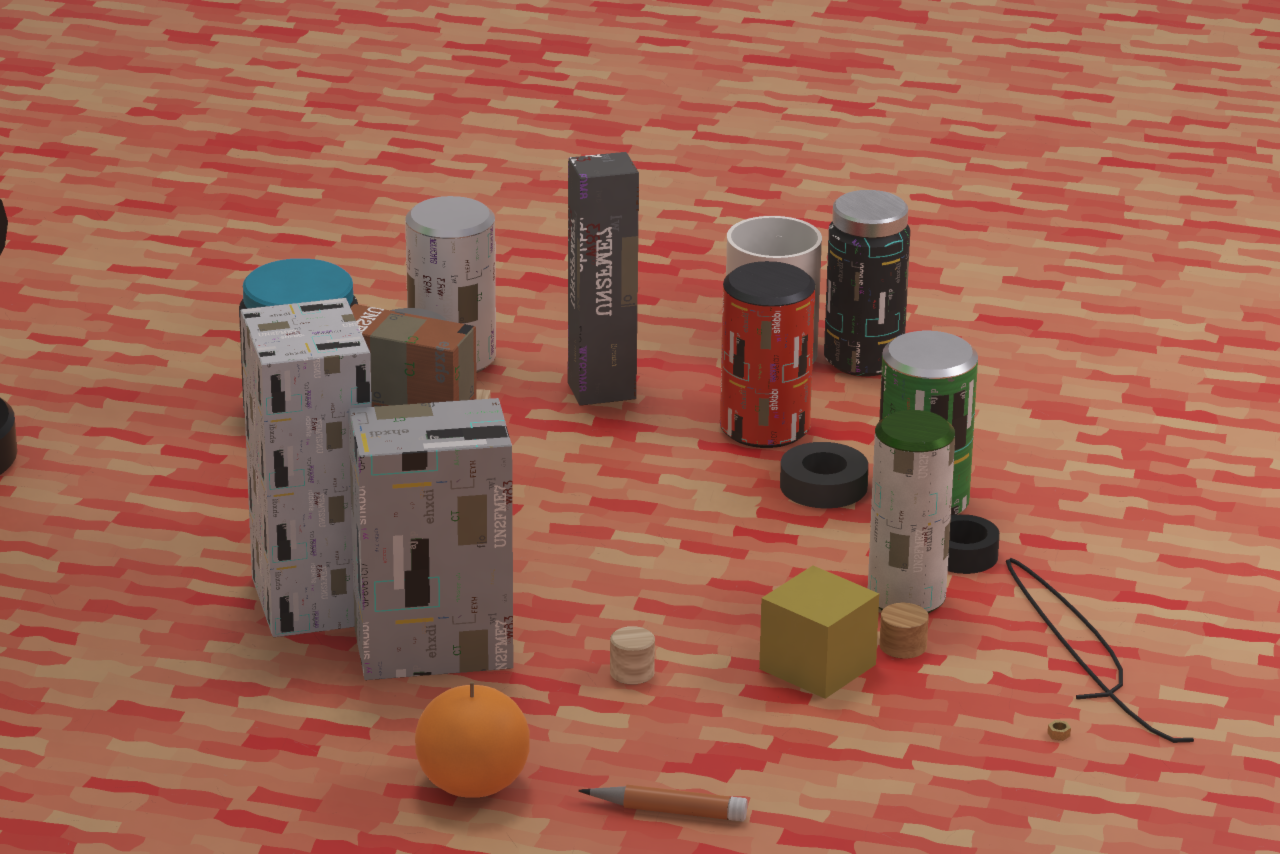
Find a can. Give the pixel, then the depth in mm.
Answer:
(767,354), 2771 mm

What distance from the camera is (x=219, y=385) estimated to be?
2887 mm

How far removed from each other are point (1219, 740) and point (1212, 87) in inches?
40.74

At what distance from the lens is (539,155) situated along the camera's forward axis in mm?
3246

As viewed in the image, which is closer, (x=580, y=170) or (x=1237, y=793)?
(x=1237, y=793)

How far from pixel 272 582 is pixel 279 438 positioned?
0.353 feet

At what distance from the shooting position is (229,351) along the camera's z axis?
2.93 m

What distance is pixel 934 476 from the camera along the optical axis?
2.56 m

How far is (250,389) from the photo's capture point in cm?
254.4

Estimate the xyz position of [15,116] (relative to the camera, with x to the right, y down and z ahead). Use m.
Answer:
(-0.530, -0.264, 3.303)

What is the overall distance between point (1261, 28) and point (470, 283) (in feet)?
3.17

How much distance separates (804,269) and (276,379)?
0.53m

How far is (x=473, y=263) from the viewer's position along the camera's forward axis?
285.7 centimetres

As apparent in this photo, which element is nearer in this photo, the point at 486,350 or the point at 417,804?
the point at 417,804

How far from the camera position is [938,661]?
2563mm

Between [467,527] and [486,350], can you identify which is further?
[486,350]

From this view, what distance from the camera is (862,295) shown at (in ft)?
9.42

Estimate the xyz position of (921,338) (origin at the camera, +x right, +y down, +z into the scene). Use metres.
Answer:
(0.196, -0.062, 2.702)
